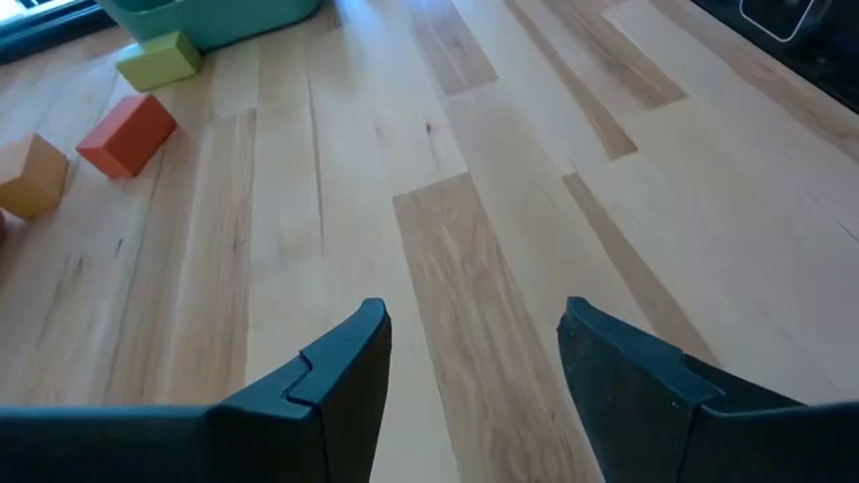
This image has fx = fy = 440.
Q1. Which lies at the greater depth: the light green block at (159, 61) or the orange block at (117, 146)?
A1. The light green block

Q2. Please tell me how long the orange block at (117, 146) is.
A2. About 6.7 cm

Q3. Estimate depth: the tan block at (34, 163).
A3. About 32.3 cm

